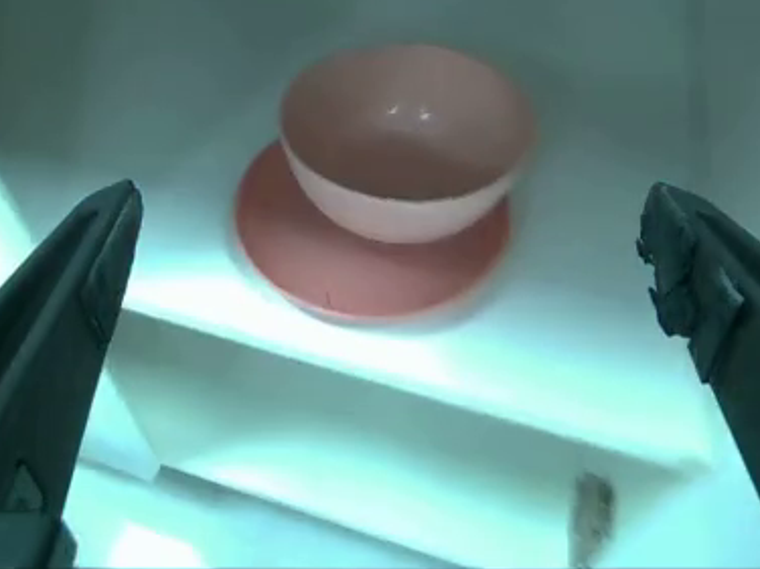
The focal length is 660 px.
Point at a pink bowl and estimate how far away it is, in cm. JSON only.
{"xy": [406, 116], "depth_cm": 42.5}
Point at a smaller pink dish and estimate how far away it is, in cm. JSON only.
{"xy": [351, 278], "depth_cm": 38.1}
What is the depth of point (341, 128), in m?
0.423
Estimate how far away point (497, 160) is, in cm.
39.2
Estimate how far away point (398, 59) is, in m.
0.415
